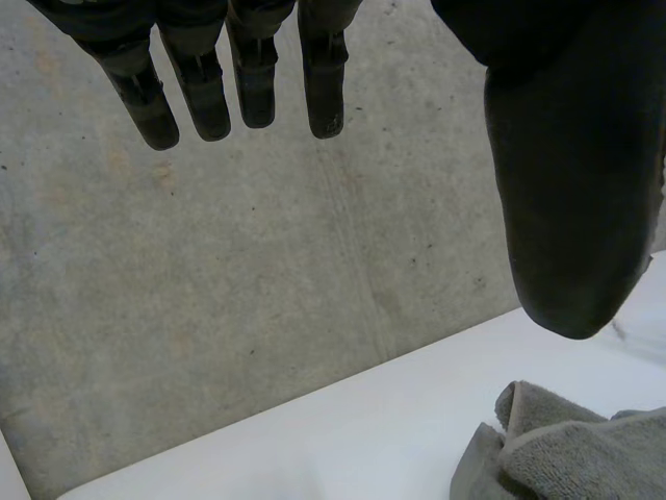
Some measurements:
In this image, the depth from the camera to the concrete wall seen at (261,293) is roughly 653 millimetres.
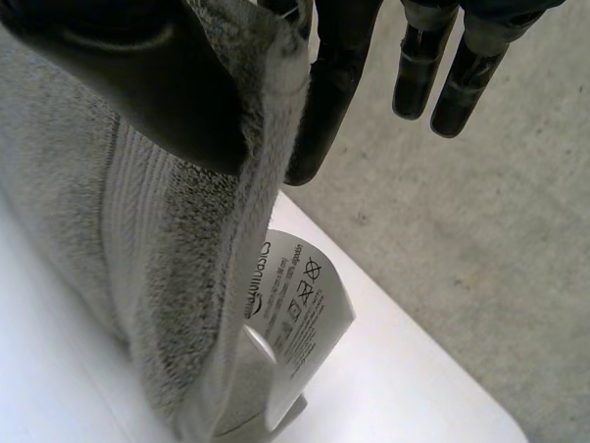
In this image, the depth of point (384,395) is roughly 458 millimetres.
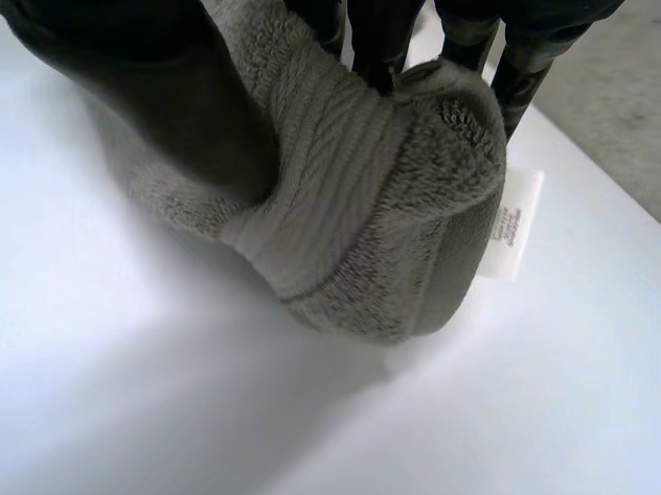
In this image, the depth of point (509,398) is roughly 262 millimetres.
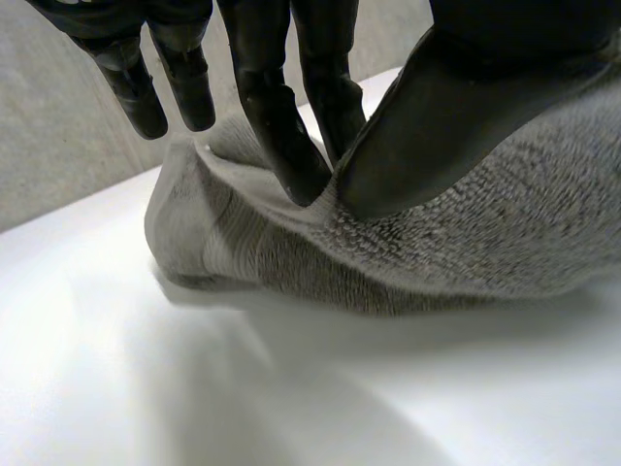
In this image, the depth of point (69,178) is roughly 570 millimetres.
